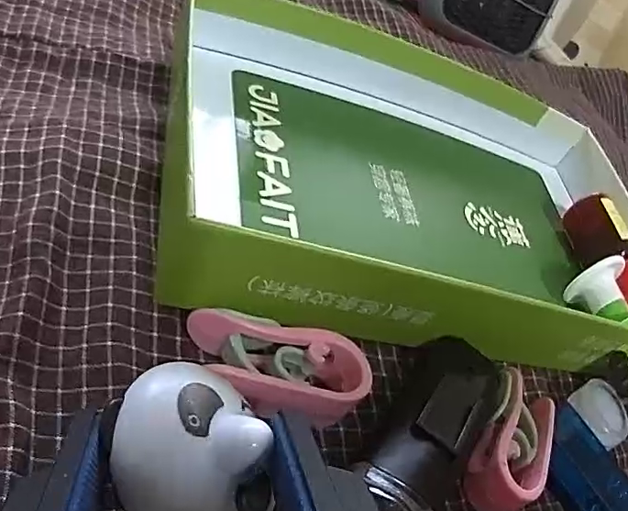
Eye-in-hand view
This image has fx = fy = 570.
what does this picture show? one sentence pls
A gripper's view of a panda-faced object, pink clips and an open green box on a dark checked cloth.

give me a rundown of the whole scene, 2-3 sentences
An open green box with a dark green printed panel inside sits on a dark checked cloth, with a reddish-brown container and a white-topped item at its right end. In front of it are pink and pale green clips, a black object and a blue item with a clear round part. A white and grey panda-faced object is between the dark blue jaws at the bottom.

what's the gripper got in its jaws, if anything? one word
panda

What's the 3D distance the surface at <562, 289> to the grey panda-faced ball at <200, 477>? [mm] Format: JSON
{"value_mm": 202}

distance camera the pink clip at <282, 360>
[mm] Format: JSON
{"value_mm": 145}

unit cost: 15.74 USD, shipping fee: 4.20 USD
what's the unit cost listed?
15.74 USD

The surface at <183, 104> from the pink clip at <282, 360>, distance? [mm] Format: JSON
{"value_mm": 79}

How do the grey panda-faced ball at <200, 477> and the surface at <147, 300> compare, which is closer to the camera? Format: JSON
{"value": "grey panda-faced ball at <200, 477>"}

